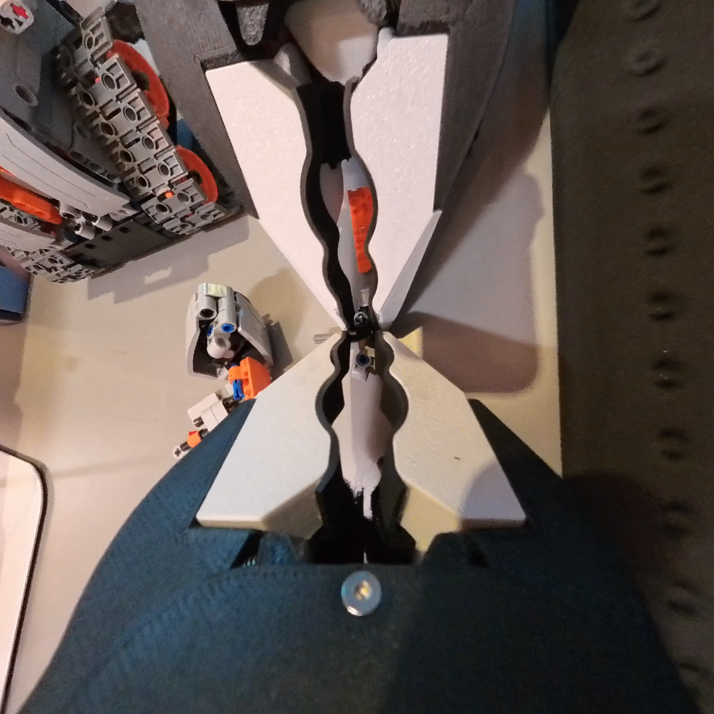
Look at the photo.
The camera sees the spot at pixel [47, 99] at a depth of 0.15m.
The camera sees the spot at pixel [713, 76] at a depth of 0.10m.
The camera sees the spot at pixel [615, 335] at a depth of 0.11m.
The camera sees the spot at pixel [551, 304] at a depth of 0.13m.
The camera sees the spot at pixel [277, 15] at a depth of 0.09m.
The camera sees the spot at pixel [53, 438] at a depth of 0.25m.
